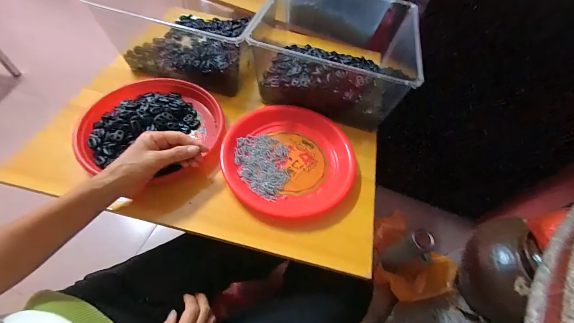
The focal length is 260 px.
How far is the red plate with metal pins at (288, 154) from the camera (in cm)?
46.5
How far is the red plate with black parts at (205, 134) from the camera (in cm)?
46.5
